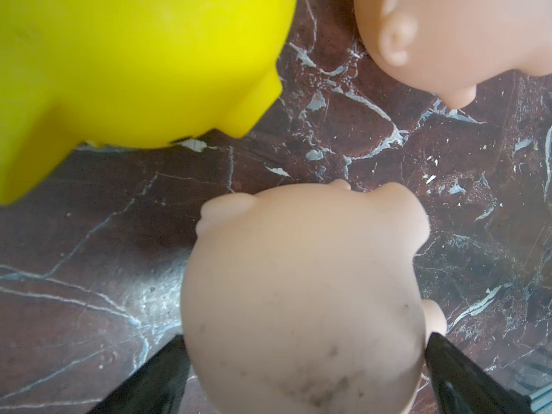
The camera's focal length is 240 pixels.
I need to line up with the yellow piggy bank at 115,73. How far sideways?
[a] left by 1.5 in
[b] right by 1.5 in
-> a
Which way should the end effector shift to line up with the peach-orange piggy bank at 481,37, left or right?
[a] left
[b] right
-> b
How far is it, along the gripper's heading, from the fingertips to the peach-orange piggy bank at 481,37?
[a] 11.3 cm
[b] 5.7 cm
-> b
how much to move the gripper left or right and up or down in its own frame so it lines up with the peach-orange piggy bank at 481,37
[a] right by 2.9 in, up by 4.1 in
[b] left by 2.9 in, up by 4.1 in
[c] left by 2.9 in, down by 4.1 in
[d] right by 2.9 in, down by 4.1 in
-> a
